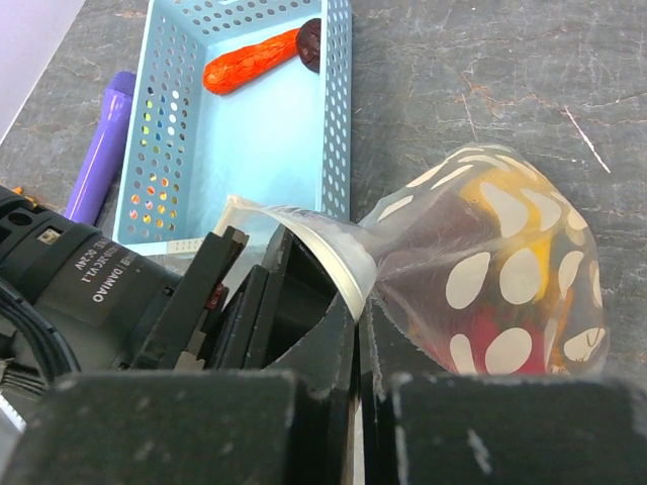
**Question:** Depth estimate for the spot at pixel (592, 364), please. (Unit: inches) Use a full sentence.
**Answer:** Along the camera's viewing axis, the spot at pixel (592, 364) is 11.3 inches out.

**Question:** How much farther away does the spot at pixel (63, 171) sit than the spot at pixel (449, 114) in inches? Use a full sentence.
**Answer:** How much farther the spot at pixel (63, 171) is than the spot at pixel (449, 114) from the camera: 8.4 inches.

**Question:** In this picture, how far from the camera is the spot at pixel (411, 52) in inches? Use a full sentence.
**Answer:** Seen from the camera, the spot at pixel (411, 52) lies at a depth of 16.7 inches.

**Question:** I want to know how far the spot at pixel (449, 114) is from the spot at pixel (253, 187). (Unit: inches) Use a full sentence.
**Answer:** The distance of the spot at pixel (449, 114) from the spot at pixel (253, 187) is about 8.2 inches.

**Question:** Could you estimate how far the spot at pixel (253, 187) is from the camera in inches? Use a full sentence.
**Answer:** The spot at pixel (253, 187) has a depth from the camera of 18.2 inches.

**Question:** How far is the spot at pixel (169, 213) from me, looking through this camera in inches? Use a full sentence.
**Answer:** From where the picture was taken, the spot at pixel (169, 213) is about 18.4 inches away.

**Question:** Camera-to-spot at pixel (439, 370) range in inches? Use a full sentence.
**Answer:** The distance from the camera to the spot at pixel (439, 370) is 3.0 inches.

